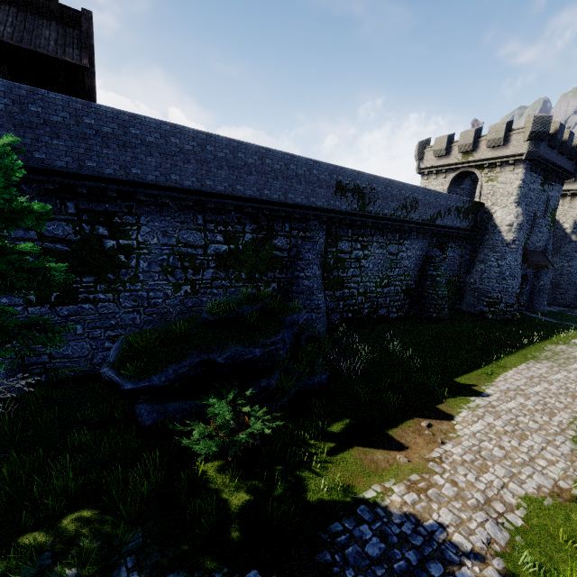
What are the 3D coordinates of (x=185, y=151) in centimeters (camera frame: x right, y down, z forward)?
(-450, -595, 1257)

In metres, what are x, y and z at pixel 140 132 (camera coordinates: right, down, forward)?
(-5.94, -6.23, 11.56)

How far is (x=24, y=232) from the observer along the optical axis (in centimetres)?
1071

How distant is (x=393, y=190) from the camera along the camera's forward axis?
2006 centimetres

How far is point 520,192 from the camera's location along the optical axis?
24.9 metres

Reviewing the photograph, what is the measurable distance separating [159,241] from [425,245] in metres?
20.7

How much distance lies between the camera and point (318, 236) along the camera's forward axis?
1803cm

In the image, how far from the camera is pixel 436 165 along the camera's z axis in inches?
1191

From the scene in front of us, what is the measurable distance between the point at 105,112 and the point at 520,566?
17.6 metres

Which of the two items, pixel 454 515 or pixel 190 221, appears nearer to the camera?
pixel 454 515

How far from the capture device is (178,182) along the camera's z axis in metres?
12.7

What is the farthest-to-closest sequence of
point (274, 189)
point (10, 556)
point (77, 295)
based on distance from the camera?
point (274, 189) → point (77, 295) → point (10, 556)

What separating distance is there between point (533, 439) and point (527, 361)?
854 centimetres

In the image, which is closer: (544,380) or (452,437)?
(452,437)

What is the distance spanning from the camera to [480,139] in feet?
87.5

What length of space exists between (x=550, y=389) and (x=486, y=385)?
288 centimetres

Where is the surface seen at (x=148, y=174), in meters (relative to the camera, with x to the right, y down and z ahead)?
(-5.84, -4.75, 12.01)

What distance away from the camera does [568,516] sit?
273 inches

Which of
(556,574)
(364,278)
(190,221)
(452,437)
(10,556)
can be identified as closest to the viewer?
(10,556)

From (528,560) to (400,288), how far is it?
19.2 m

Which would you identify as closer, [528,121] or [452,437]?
[452,437]

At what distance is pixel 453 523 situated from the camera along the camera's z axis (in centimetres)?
642

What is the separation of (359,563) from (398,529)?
1.24m
